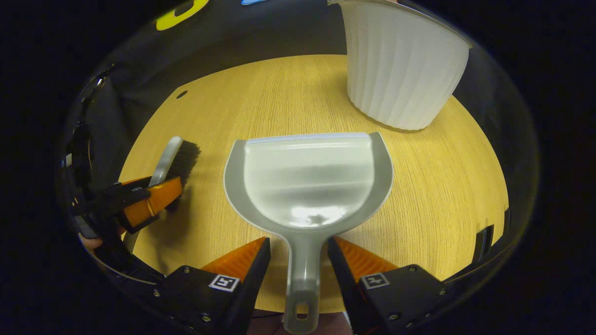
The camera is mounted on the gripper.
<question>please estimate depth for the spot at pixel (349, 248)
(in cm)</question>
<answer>about 11.7 cm</answer>
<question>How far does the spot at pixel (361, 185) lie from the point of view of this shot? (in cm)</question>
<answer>about 18.9 cm</answer>
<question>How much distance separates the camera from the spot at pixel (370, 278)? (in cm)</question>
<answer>about 6.5 cm</answer>
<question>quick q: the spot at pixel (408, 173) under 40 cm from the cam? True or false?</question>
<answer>true</answer>
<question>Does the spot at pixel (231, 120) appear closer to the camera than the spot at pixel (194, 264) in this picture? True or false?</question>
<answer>false</answer>
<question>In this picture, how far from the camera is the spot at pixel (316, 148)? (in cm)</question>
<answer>about 21.5 cm</answer>
